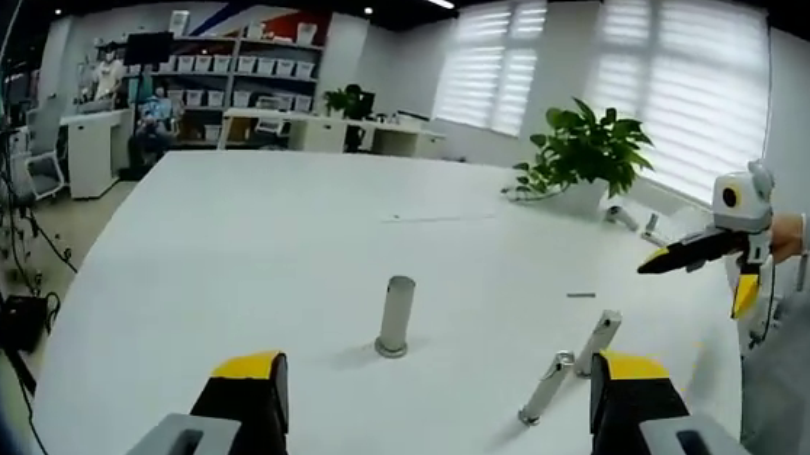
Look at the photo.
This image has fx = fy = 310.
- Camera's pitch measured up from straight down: 69°
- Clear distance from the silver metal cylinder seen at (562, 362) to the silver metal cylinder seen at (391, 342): 102 mm
